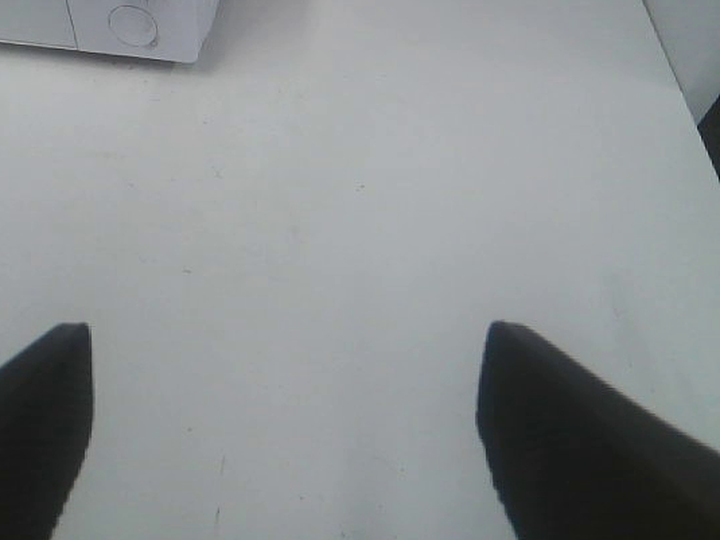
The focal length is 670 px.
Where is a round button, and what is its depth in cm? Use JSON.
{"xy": [132, 23], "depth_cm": 49.3}
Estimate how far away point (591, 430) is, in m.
0.08
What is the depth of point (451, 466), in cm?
35.0
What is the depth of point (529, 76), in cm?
55.6
